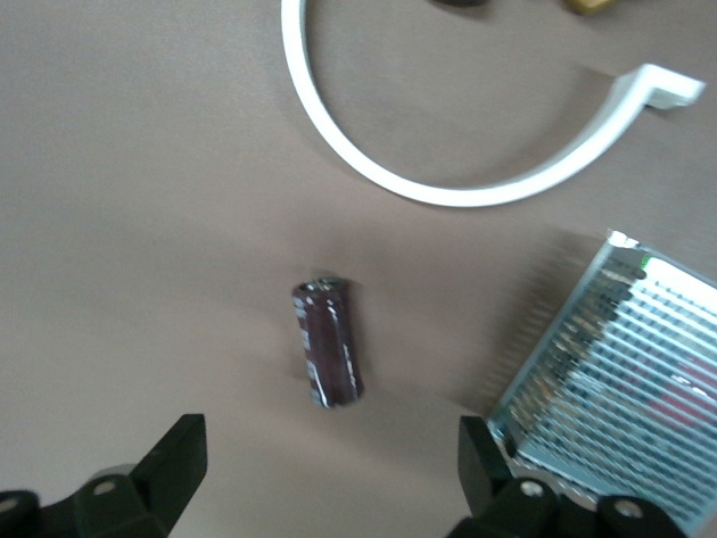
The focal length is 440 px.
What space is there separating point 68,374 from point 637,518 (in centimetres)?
28.5

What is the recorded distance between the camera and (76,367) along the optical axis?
10.15 inches

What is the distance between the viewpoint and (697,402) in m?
0.200

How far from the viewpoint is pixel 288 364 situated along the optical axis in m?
0.250

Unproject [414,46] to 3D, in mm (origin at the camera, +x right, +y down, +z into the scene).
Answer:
(27, -105, 208)

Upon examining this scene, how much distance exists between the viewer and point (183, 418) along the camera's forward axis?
14.4 centimetres

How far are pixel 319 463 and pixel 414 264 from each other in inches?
5.29

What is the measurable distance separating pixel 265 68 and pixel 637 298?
200mm

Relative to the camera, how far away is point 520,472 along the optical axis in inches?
9.91

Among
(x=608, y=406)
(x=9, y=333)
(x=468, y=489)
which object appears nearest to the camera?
(x=468, y=489)

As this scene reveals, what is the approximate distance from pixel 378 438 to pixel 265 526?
0.097m

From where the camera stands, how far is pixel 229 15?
209 mm

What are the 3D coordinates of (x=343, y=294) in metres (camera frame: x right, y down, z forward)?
(-0.008, 0.013, 0.232)

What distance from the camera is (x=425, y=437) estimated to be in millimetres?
255

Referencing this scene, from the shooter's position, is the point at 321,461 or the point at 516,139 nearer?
the point at 516,139

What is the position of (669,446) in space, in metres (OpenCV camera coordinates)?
(0.148, 0.085, 0.207)

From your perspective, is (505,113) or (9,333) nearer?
(505,113)

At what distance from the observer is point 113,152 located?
22.8 centimetres

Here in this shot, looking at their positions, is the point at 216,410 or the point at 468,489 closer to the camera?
the point at 468,489

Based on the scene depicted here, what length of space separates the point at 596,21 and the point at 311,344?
0.664 feet

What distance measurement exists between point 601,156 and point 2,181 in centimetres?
30.9

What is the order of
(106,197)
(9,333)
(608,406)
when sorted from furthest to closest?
1. (9,333)
2. (106,197)
3. (608,406)

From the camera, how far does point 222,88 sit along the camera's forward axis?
8.54 inches
